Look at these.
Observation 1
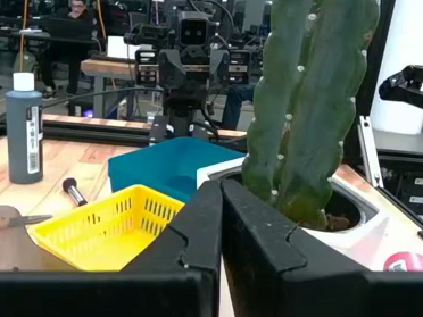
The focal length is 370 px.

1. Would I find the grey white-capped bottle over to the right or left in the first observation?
Left.
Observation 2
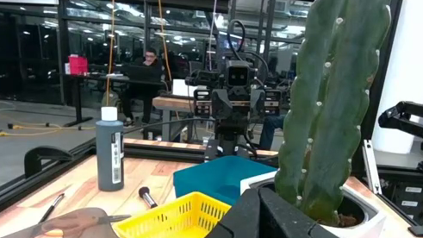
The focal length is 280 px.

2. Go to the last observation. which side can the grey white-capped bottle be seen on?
Left.
